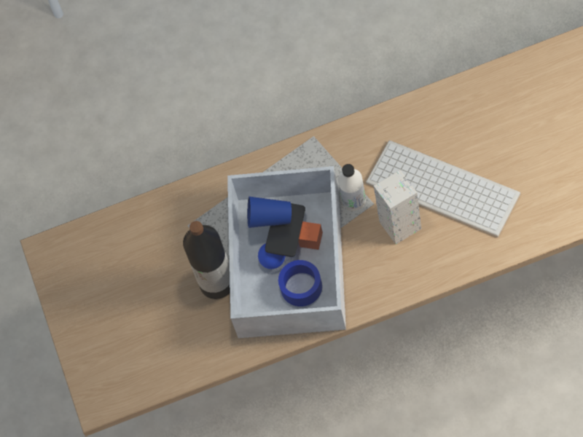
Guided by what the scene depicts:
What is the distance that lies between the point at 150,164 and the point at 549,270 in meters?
1.209

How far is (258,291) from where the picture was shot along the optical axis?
4.310 m

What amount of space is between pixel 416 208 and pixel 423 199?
0.419ft

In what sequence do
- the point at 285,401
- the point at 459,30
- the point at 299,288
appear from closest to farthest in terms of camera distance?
the point at 299,288 < the point at 285,401 < the point at 459,30

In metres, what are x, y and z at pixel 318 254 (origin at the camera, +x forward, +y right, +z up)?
(4.336, 0.065, -0.088)

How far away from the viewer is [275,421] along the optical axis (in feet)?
15.805

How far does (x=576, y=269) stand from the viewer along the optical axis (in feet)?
16.112

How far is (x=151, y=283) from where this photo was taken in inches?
171.65

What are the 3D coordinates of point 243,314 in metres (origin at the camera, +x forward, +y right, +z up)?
(4.160, -0.113, -0.224)

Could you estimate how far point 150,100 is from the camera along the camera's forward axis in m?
5.322

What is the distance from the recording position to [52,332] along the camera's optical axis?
433.3 centimetres

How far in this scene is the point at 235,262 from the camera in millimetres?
4270

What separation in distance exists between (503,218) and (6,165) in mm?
1680

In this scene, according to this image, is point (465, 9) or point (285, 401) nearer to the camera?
point (285, 401)

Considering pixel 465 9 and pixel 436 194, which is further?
pixel 465 9

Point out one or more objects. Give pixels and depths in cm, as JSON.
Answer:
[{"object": "box", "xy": [398, 207], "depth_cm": 417.2}, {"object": "phone", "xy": [286, 234], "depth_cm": 429.3}]

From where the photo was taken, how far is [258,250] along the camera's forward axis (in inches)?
171.68

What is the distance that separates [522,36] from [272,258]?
54.52 inches
